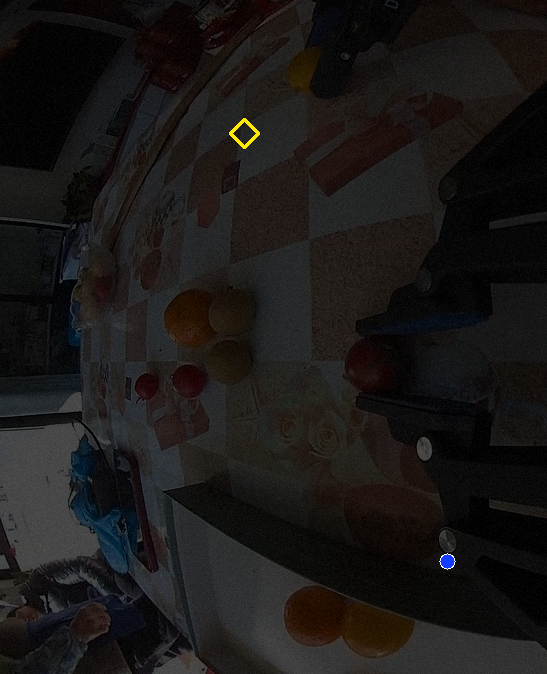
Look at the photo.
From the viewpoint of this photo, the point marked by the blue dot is 88mm away.
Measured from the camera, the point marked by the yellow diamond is 204mm away.
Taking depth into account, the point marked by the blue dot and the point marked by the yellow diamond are 297mm apart.
